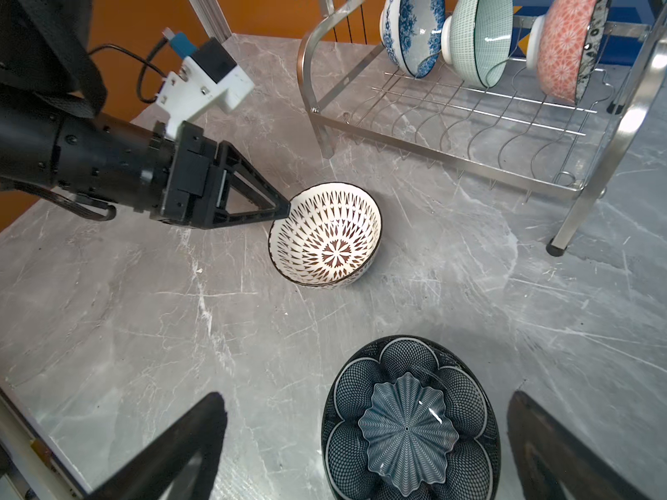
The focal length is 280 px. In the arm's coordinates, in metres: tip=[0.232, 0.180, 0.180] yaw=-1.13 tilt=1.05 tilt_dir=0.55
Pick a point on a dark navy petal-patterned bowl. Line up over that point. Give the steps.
Dark navy petal-patterned bowl: at (409, 424)
Spot straight below the gripper: (401, 429)
Error right in the picture ≈ 0.007 m
Error up in the picture ≈ 0.003 m
Picture right, in the arm's axes = (cos(yaw), sin(yaw)) = (cos(-1.13), sin(-1.13)) = (0.427, -0.904)
Picture up, in the arm's axes = (-sin(yaw), cos(yaw)) = (0.904, 0.427)
Move = error right * picture right + error up * picture up = 0.007 * (0.427, -0.904) + 0.003 * (0.904, 0.427) = (0.006, -0.005) m
New position = tip + move = (0.232, 0.180) + (0.006, -0.005) = (0.238, 0.175) m
Distance to move = sqrt(0.006^2 + (-0.005)^2) = 0.008 m
Lined up already (within 0.02 m)? 0.008 < 0.02, so yes
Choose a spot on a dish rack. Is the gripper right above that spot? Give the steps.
Dish rack: at (624, 130)
Spot straight below the gripper: (401, 429)
Error right in the picture ≈ 0.167 m
Error up in the picture ≈ 0.157 m
Picture right, in the arm's axes = (cos(yaw), sin(yaw)) = (cos(-1.13), sin(-1.13)) = (0.427, -0.904)
Picture up, in the arm's axes = (-sin(yaw), cos(yaw)) = (0.904, 0.427)
Move = error right * picture right + error up * picture up = 0.167 * (0.427, -0.904) + 0.157 * (0.904, 0.427) = (0.213, -0.084) m
New position = tip + move = (0.232, 0.180) + (0.213, -0.084) = (0.445, 0.096) m
Distance to move = sqrt(0.213^2 + (-0.084)^2) = 0.229 m
Lined up (within 0.02 m)? 0.229 >= 0.02, so no
